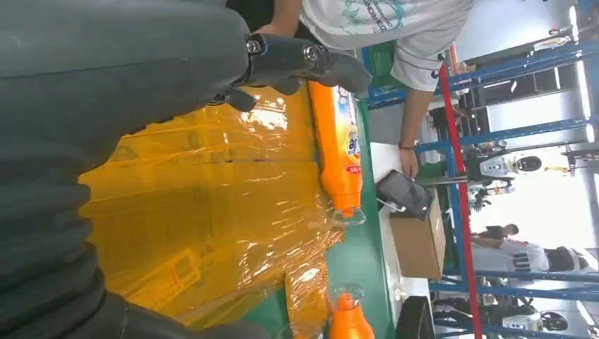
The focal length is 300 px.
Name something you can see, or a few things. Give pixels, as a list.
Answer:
- bottle [338, 148]

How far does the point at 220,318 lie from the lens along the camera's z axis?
32.4 centimetres

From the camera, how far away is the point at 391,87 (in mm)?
2499
